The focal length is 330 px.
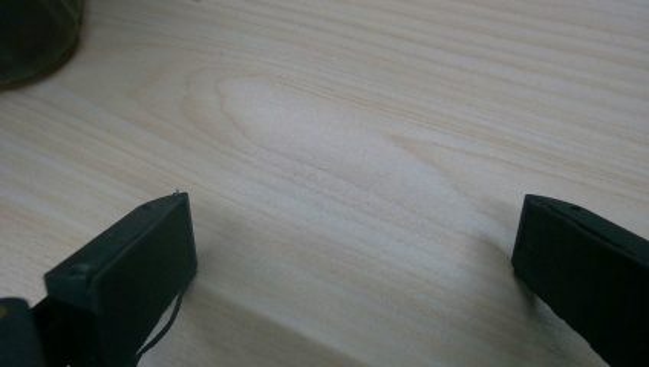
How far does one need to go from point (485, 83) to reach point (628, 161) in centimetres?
5.5

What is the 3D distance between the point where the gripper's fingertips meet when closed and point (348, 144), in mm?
21

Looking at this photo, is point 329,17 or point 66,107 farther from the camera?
point 329,17

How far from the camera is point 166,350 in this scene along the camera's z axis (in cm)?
8.8

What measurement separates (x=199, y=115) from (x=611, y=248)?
0.406ft

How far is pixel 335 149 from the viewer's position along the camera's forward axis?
0.385ft

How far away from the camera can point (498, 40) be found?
142 millimetres

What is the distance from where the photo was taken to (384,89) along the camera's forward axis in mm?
130

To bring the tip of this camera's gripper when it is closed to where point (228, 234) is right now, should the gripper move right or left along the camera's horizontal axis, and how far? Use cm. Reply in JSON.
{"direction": "left", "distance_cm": 3.8}

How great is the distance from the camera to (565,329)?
0.090m

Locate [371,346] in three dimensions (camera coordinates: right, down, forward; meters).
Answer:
(0.013, 0.044, 0.089)

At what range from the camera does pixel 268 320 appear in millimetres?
92

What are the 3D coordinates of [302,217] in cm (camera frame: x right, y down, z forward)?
(-0.7, 1.1, 10.6)

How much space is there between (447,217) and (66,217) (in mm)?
122

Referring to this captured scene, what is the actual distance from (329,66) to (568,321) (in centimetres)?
11.2

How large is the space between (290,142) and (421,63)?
65 mm

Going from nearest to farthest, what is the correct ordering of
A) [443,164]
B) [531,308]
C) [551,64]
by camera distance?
[531,308] < [443,164] < [551,64]

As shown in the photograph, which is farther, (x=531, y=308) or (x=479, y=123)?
(x=479, y=123)

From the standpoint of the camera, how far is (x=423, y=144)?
0.387 ft

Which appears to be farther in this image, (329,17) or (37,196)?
(329,17)

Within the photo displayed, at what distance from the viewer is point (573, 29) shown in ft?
0.474

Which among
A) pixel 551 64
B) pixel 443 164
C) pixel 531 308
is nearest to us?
pixel 531 308

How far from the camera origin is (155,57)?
0.454 ft

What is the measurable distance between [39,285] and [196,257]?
47 millimetres

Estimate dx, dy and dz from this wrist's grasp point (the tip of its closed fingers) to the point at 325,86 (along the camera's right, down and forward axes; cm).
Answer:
(-0.8, -4.5, 1.8)

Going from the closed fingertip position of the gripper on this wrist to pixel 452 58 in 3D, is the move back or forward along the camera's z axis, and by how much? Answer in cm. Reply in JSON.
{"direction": "forward", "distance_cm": 2.5}

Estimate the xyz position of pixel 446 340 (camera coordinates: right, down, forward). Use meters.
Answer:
(0.033, 0.043, 0.089)
